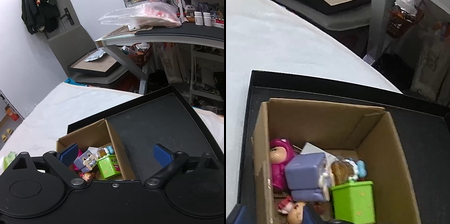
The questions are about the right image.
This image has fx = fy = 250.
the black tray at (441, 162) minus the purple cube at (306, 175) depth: 7.0 inches
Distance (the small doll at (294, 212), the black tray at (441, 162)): 11.7 inches
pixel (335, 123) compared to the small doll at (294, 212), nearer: the small doll at (294, 212)
